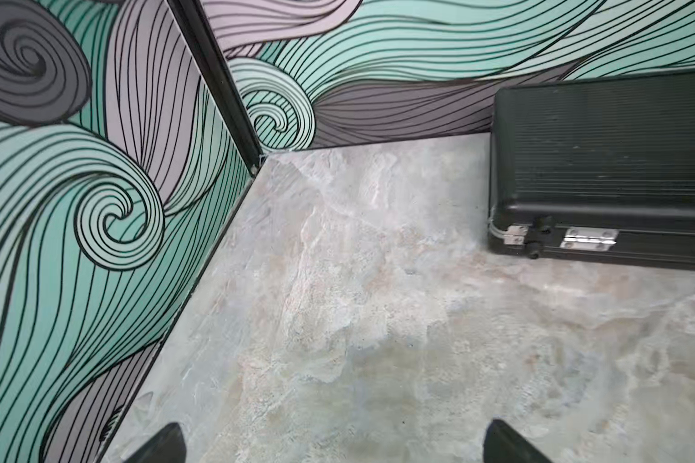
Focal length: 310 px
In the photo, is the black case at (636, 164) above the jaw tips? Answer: Yes.
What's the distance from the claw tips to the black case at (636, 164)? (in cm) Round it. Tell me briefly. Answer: Looks like 32 cm.
